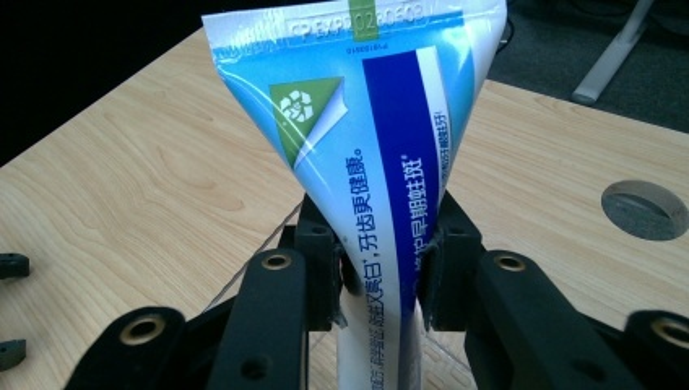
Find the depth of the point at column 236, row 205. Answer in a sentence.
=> The depth at the point at column 236, row 205 is 30.3 centimeters.
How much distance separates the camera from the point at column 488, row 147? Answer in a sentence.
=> The distance from the camera to the point at column 488, row 147 is 29.3 centimeters.
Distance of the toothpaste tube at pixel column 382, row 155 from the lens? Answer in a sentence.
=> The z-distance from the camera to the toothpaste tube at pixel column 382, row 155 is 7.4 centimeters.
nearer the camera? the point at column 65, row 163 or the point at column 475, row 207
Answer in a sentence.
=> Weighing the point at column 65, row 163 against the point at column 475, row 207 for camera distance, the nearer is the point at column 475, row 207.
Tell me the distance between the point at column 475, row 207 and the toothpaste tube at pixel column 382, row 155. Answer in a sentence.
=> The toothpaste tube at pixel column 382, row 155 lies at a distance from the point at column 475, row 207 of about 20.9 centimeters.
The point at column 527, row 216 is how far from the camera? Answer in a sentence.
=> The distance from the camera to the point at column 527, row 216 is 25.1 centimeters.
